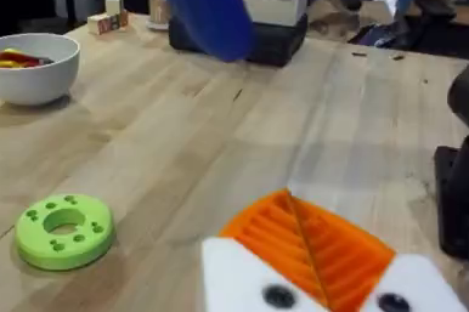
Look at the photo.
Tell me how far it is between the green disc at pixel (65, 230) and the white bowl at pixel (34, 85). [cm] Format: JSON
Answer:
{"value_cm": 25.9}
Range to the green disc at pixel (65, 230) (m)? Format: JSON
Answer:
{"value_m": 0.421}
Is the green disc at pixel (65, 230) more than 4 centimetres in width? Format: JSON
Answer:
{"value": true}
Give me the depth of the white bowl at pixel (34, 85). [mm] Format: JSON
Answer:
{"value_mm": 591}
